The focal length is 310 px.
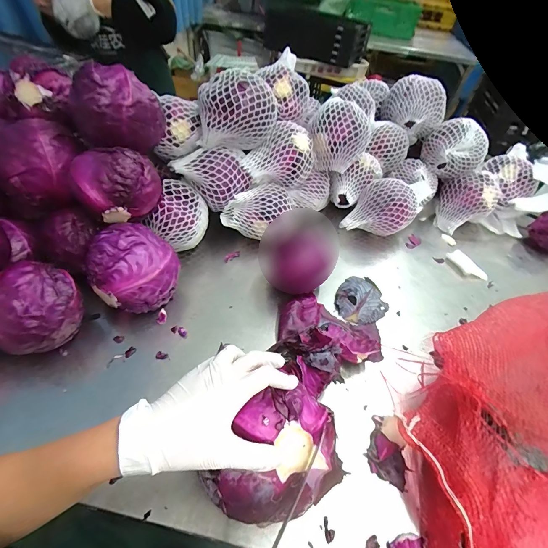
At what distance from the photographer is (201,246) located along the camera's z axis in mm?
625

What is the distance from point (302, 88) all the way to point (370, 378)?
562 mm

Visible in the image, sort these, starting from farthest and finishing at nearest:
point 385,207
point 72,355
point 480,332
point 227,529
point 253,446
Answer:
point 385,207
point 72,355
point 480,332
point 227,529
point 253,446

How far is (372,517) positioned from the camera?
14.08 inches

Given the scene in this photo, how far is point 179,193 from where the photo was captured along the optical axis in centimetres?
53.5

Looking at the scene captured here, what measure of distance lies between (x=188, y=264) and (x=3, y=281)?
11.14 inches

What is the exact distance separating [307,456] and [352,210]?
534 millimetres

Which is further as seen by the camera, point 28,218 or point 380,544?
point 28,218

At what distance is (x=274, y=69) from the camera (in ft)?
2.03

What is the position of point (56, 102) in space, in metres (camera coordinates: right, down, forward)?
(-0.335, -0.264, 0.475)

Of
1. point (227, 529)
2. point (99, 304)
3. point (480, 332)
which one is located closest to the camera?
point (227, 529)

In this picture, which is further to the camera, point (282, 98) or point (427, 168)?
point (427, 168)

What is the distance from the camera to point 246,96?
1.678 ft

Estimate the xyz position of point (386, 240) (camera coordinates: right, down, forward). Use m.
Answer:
(0.261, -0.079, 0.715)

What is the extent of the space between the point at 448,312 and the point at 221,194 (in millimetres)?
475

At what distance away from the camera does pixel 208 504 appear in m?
0.35

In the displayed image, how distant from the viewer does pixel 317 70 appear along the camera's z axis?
2.13 m

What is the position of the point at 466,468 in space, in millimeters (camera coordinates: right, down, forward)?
(205, 207, 328)

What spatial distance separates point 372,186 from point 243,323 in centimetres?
41.4

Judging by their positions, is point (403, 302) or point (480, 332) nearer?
point (480, 332)

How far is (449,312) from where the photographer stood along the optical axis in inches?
22.63

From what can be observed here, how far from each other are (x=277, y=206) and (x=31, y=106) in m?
0.42

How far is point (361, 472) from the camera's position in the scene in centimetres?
38.8
